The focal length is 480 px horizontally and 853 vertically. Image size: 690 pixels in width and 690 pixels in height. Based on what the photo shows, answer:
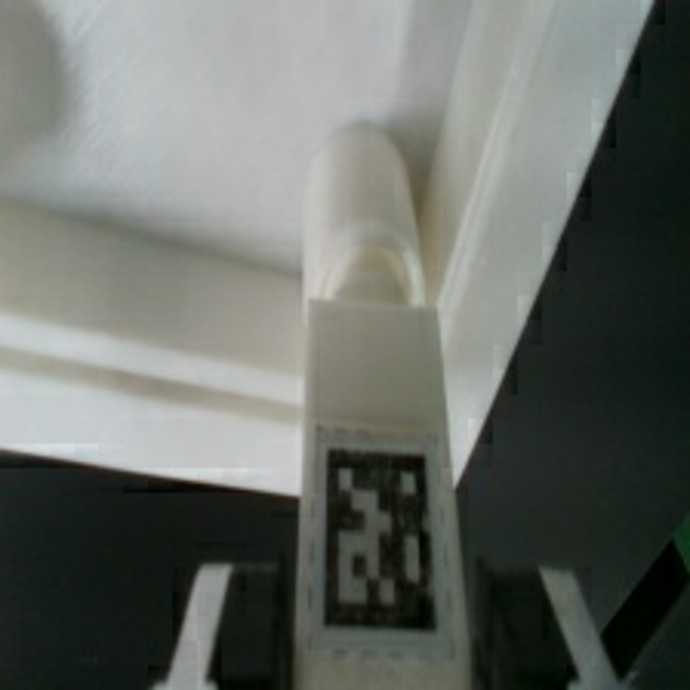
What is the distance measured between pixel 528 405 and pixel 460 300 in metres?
0.081

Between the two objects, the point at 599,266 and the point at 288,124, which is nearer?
the point at 288,124

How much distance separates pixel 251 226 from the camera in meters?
0.149

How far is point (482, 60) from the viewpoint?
0.120m

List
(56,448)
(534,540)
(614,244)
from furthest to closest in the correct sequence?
(534,540) → (614,244) → (56,448)

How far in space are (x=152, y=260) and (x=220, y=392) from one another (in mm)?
31

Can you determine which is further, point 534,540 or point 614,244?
point 534,540

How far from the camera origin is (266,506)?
0.211 metres

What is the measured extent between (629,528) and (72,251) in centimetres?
25.1

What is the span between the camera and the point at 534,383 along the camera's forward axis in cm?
19.3

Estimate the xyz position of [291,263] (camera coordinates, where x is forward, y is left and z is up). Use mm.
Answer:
(156, 19, 14)

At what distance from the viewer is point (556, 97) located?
4.27 inches

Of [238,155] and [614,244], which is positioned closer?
[238,155]

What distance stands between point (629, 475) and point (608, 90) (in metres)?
0.152

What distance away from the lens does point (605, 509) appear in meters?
0.234

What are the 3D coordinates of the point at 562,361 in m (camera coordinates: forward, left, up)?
(0.189, -0.082, -0.005)

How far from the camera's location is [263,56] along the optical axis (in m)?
0.128

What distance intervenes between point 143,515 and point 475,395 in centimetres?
14.2

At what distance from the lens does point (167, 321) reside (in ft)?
0.452

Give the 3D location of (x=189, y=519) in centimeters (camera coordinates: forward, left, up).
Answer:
(21.0, 6.9, -4.4)

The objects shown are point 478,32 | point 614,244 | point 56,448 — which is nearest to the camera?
point 478,32

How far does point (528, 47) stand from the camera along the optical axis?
0.341ft

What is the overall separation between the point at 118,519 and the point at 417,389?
0.549 ft
